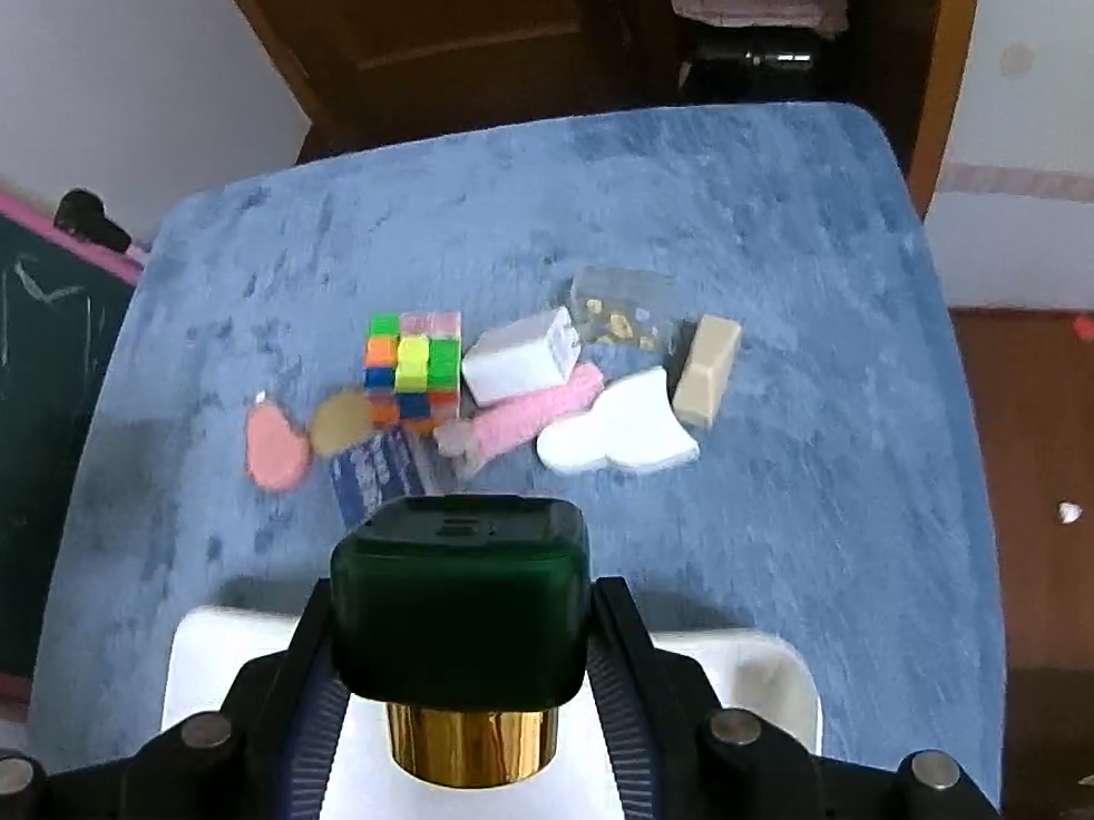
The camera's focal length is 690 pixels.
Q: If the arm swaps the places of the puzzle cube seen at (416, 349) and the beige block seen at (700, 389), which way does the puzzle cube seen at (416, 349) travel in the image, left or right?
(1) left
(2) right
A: 2
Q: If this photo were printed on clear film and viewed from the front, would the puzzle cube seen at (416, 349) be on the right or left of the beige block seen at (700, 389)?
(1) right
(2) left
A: 2
